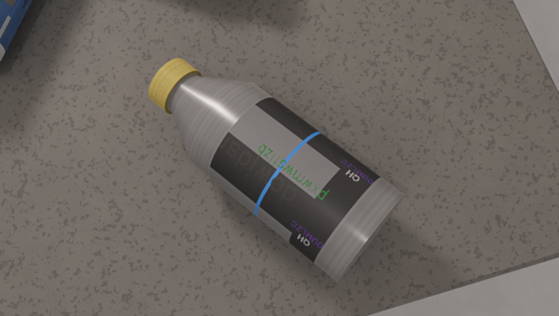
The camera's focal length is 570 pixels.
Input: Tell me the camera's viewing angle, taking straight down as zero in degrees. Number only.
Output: 19
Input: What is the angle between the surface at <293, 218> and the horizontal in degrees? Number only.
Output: 45
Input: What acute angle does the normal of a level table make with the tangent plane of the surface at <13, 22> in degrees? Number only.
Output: 11
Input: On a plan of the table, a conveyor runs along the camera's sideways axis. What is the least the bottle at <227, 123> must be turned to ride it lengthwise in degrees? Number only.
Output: 40
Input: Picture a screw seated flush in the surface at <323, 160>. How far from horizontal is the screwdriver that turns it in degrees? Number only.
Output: 67
